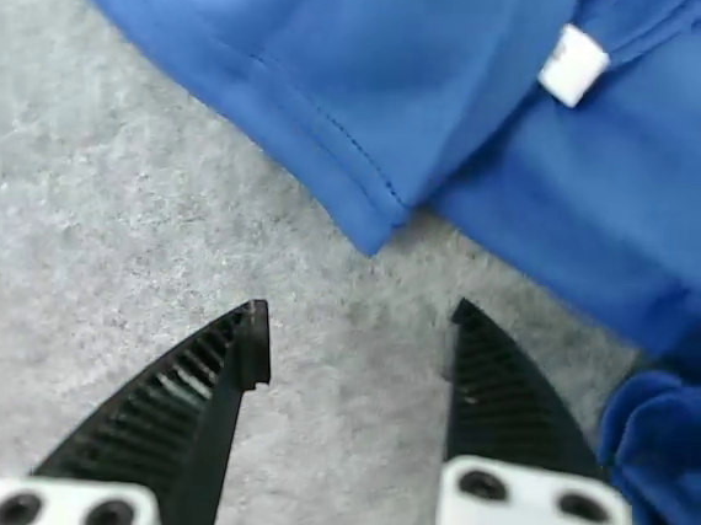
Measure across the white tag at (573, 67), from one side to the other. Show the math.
Physical size: about 1.1 cm
Edge pixels: (553, 52), (593, 83)
Size in the image = sqrt((593 - 553)^2 + (83 - 52)^2) = 51 px
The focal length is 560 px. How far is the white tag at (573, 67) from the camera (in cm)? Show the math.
Distance from the camera = focal length * physical size / size in the image = 560 * 1.1 / 51 = 12.1 cm
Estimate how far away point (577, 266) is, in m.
0.146
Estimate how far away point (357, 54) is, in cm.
12.5
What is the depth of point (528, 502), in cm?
7.2
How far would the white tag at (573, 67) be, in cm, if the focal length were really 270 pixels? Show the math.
Distance from the camera = focal length * physical size / size in the image = 270 * 1.1 / 51 = 5.8 cm
